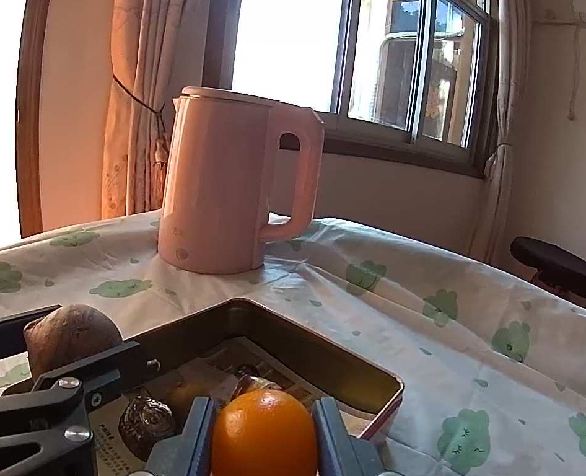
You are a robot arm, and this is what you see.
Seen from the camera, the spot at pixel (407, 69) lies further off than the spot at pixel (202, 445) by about 163.6 cm.
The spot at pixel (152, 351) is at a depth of 23.6 cm.
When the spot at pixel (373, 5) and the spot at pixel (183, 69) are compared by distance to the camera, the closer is the spot at pixel (183, 69).
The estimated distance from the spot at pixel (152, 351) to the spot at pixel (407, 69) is 188.0 cm.
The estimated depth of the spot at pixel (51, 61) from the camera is 80.1 cm.
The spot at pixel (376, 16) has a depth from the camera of 151.5 cm.
